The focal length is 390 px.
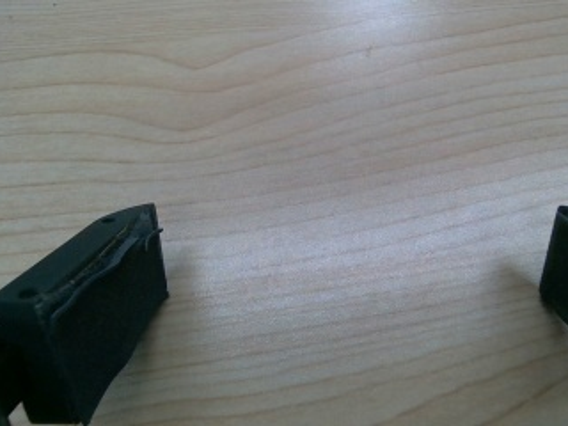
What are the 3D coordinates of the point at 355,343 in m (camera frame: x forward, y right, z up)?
(0.110, 0.021, -0.038)

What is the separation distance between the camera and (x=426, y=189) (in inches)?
5.01

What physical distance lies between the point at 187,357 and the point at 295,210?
0.055 meters

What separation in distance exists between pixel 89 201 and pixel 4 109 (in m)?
0.058

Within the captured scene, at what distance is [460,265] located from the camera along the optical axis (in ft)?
0.380

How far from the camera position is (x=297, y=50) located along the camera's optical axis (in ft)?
0.514

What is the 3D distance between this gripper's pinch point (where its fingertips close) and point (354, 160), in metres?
0.034

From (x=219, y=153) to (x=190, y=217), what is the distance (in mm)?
26

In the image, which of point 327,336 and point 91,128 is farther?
point 91,128

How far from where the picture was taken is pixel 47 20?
0.174 m

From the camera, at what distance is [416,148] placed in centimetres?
13.4

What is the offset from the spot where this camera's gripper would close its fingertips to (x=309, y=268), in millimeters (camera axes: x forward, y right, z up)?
(7, -10, -10)

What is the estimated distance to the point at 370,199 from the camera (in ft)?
0.418

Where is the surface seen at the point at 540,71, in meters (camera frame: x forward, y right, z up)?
(0.142, 0.100, 0.055)

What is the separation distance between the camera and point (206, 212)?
0.131 m

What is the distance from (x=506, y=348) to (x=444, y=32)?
0.124 meters

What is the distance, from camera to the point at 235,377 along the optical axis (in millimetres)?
110

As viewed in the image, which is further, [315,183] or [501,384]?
[315,183]

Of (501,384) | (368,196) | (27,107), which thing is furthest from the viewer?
(27,107)

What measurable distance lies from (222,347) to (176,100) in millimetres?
93

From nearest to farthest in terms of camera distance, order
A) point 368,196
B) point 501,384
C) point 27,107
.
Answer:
point 501,384 → point 368,196 → point 27,107

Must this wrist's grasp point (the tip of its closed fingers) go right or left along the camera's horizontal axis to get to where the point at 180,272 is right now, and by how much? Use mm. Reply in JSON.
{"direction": "left", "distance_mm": 50}

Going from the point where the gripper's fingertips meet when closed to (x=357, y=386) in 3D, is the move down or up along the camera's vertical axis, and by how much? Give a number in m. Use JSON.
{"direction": "down", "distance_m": 0.041}

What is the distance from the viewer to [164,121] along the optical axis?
14.7cm

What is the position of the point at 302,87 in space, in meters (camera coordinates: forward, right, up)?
(0.149, 0.008, 0.048)

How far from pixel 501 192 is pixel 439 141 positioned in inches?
1.09

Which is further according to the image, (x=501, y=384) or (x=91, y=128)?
(x=91, y=128)
